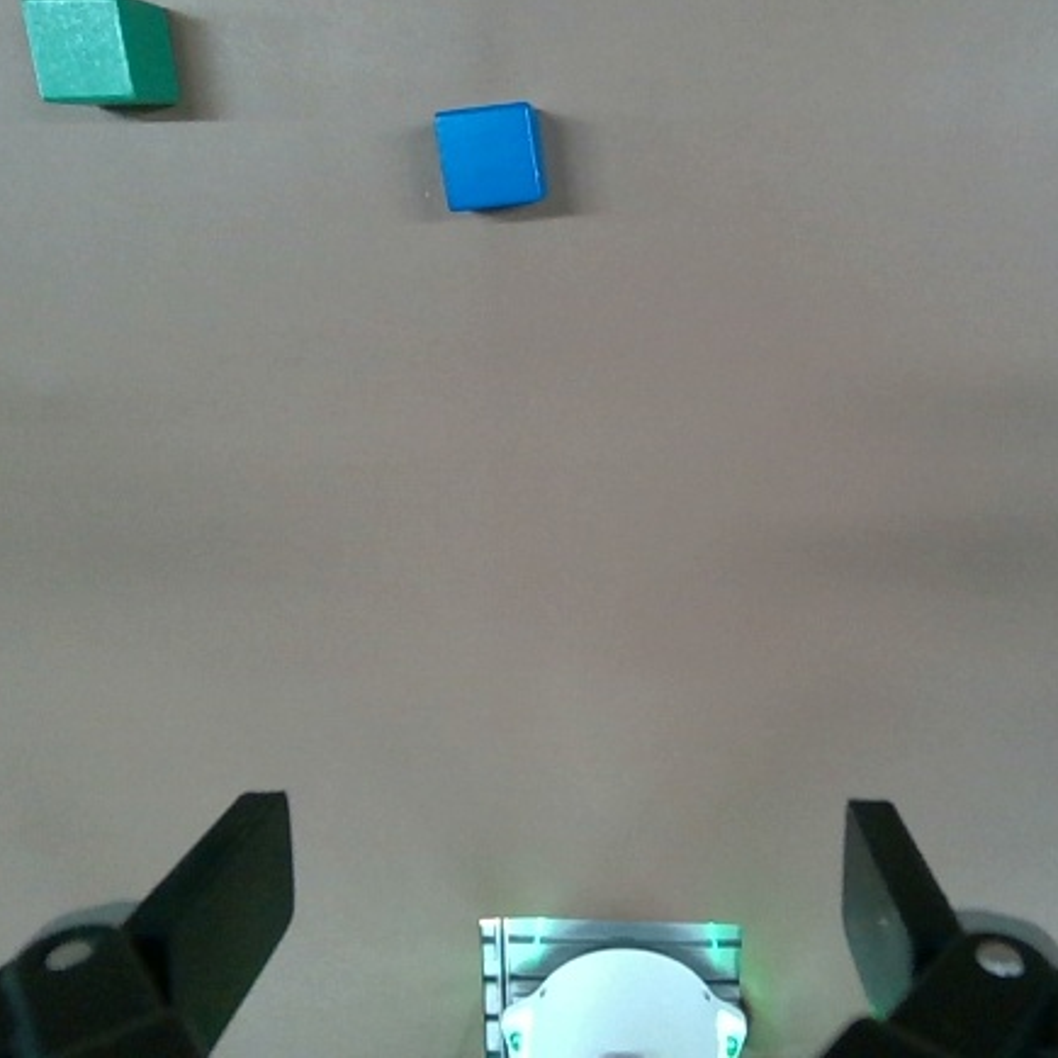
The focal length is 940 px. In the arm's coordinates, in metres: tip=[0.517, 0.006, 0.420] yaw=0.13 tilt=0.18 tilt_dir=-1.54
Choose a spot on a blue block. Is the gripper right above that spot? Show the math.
Blue block: at (492, 147)
Spot straight below the gripper: (626, 371)
Offset right in the image ≈ -0.059 m
Offset up in the image ≈ 0.125 m
Image right, in the arm's axes = (cos(yaw), sin(yaw)) = (cos(0.13), sin(0.13)) = (0.992, 0.130)
Image up, in the arm's axes = (-sin(yaw), cos(yaw)) = (-0.130, 0.992)
Move = offset right × image right + offset up × image up = -0.059 × (0.992, 0.130) + 0.125 × (-0.130, 0.992) = (-0.075, 0.116) m
New position = tip + move = (0.517, 0.006) + (-0.075, 0.116) = (0.442, 0.122) m
Length of the move = √((-0.075)² + 0.116²) = 0.138 m
Lined up (within 0.02 m)? 0.138 ≥ 0.02, so no
